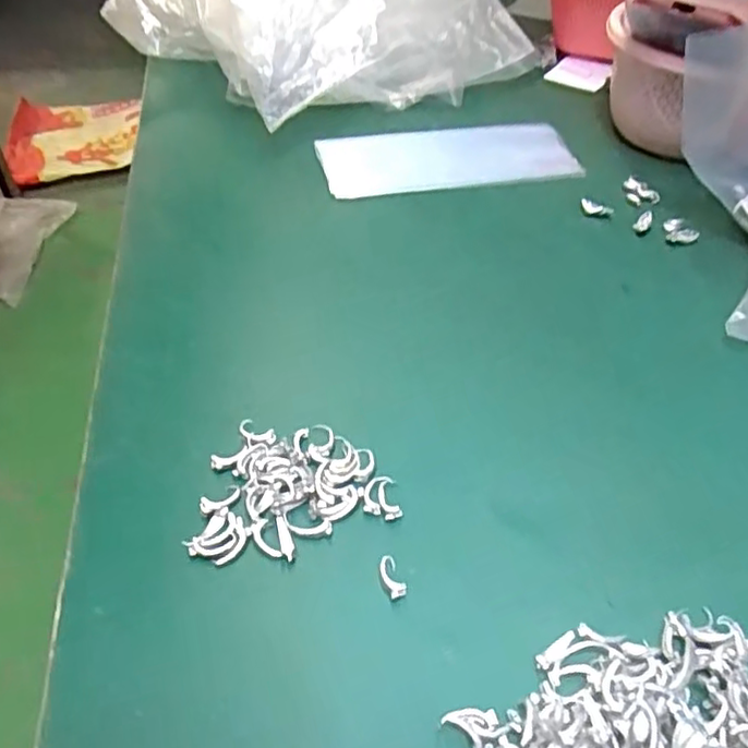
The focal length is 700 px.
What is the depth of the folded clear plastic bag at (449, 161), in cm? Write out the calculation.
Opposite edges: (323, 171), (568, 147)
Physical size: about 19.4 cm
Size in pixels = sqrt((568 - 323)^2 + (171 - 147)^2) = 246 px
Distance = focal length * physical size / size in pixels = 700 * 19.4 / 246 = 55.2 cm
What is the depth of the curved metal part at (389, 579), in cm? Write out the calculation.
Opposite edges: (381, 558), (401, 599)
Physical size: about 2.0 cm
Size in pixels = sqrt((401 - 381)^2 + (599 - 558)^2) = 46 px
Distance = focal length * physical size / size in pixels = 700 * 2.0 / 46 = 30.4 cm
